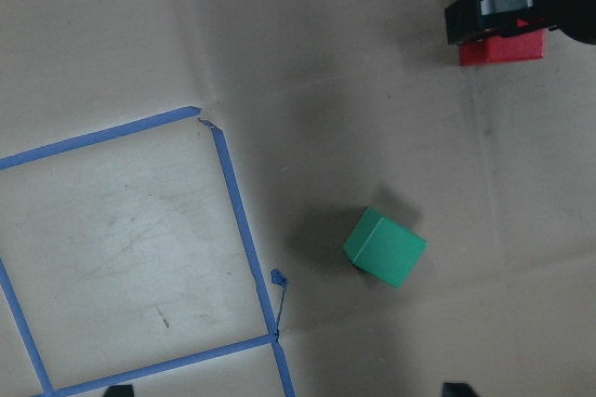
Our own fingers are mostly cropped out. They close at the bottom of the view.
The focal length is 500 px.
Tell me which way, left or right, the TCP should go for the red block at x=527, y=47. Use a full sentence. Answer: Relative to the gripper, the red block at x=527, y=47 is on the right.
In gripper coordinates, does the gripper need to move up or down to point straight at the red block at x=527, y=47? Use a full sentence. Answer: In the gripper frame, pointing straight at the red block at x=527, y=47 requires the gripper to move up.
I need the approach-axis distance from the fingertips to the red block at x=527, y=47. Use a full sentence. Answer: For the fingertips to be even with the red block at x=527, y=47, the arm must advance 0.264 m.
